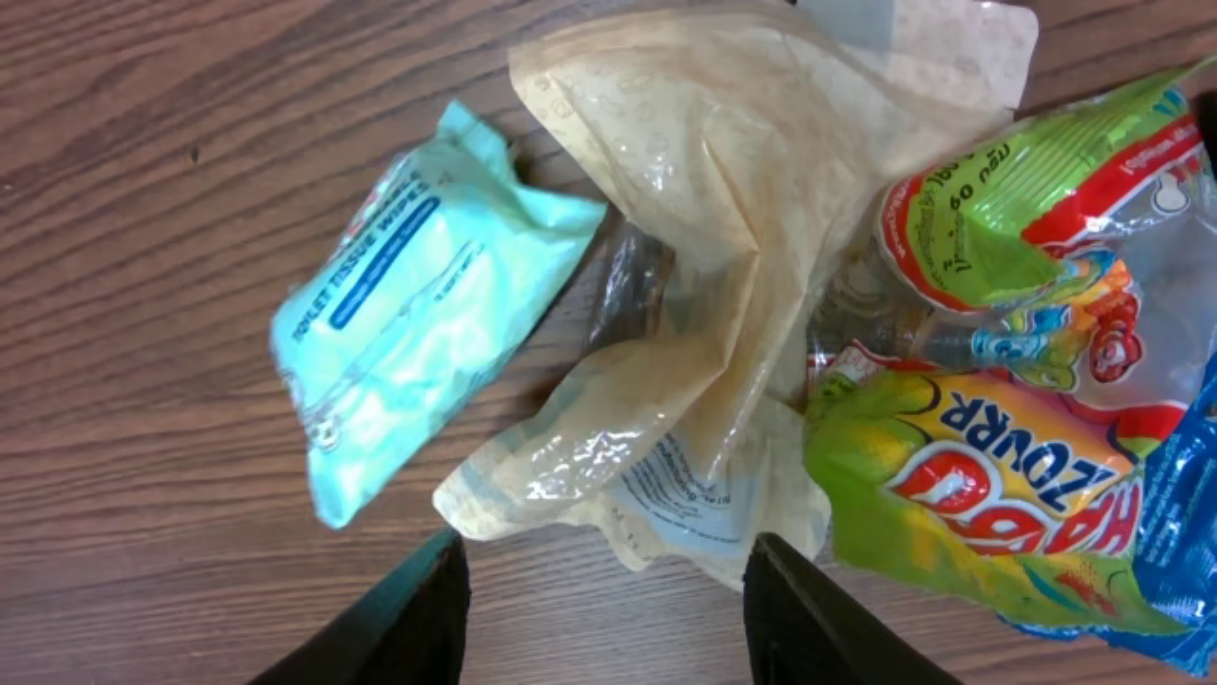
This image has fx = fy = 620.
1. Which side of the photo, bottom or top, should a crop start from so that the teal packet seen at <400, 332> disappears before the beige packet seen at <736, 124>?
bottom
2. From the camera's view, is it untrue that the teal packet seen at <400, 332> is not to the right of the beige packet seen at <736, 124>?
no
3. Mirror the photo across its vertical centre line. From the beige packet seen at <736, 124>, which way is the teal packet seen at <400, 332> now, right or left?
right
